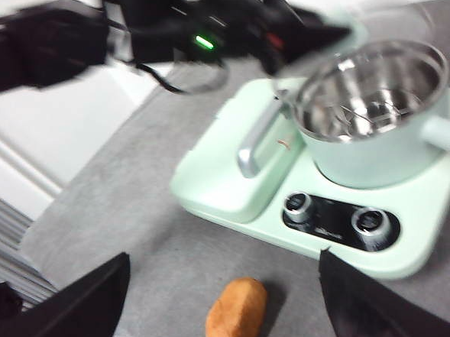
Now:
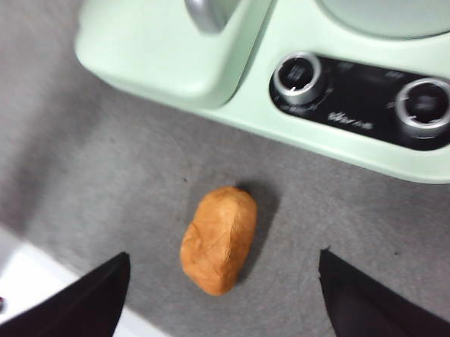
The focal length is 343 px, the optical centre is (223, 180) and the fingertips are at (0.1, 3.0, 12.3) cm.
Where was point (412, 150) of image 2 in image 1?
[365, 252]
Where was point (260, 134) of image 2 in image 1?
[274, 242]
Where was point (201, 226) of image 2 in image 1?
[223, 301]
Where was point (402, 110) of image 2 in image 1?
[355, 224]
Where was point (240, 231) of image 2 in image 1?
[251, 306]
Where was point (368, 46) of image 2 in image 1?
[342, 191]
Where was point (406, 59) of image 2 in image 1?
[361, 199]
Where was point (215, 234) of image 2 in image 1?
[232, 307]
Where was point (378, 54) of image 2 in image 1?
[347, 196]
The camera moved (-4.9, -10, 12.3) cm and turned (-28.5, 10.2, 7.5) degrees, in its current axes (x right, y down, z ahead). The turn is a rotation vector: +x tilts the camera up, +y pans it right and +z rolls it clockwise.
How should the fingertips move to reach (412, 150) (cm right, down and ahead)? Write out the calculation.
Match in image 1: (365, 252)
Lens distortion: small
Without the rotation = (365, 252) rotated by (28.5, -10.2, -7.5) degrees = (297, 63)
Disparity in x = 297 − 412 = -115 px
Pixels from centre = 297 − 223 = 74 px
Depth = (focal length × move right − pixels from centre × move ahead) ÷ disparity = (343 × (-4.9) − 74 × 12.3) ÷ (-115) = (-1680.7 − 910.2) ÷ (-115) = -2590.9 ÷ (-115) = 22.5 cm
Right of the camera ≈ 12.2 cm
Down from the camera ≈ -1.9 cm
Offset = (right, down, depth) − fingertips = (12.2, -1.9, 22.5) − (0.1, 3.0, 12.3) = (12.1, -4.9, 10.2) cm
Is that point where the fingertips would close? no
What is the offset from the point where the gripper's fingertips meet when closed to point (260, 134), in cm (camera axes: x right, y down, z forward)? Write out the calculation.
Match in image 1: (274, 242)
Lens distortion: small
Without the rotation = (274, 242) rotated by (28.5, -10.2, -7.5) degrees = (208, 64)
Disparity in y = 64 − 134 = -70 px
Pixels from centre = 64 − 180 = -116 px
Depth = (focal length × move down − pixels from centre × move ahead) ÷ disparity = (343 × (-10) − (-116) × 12.3) ÷ (-70) = (-3430 − (-1426.8)) ÷ (-70) = -2003.2 ÷ (-70) = 28.6 cm
Right of the camera = (x − centre x) × depth ÷ focal length = (260 − 223) × 28.6 ÷ 343 = 3.1 cm
Down from the camera = (y − centre y) × depth ÷ focal length = (134 − 180) × 28.6 ÷ 343 = -3.8 cm
Offset = (right, down, depth) − fingertips = (3.1, -3.8, 28.6) − (0.1, 3.0, 12.3) = (3.0, -6.8, 16.3) cm
Is that point where the fingertips would close? no
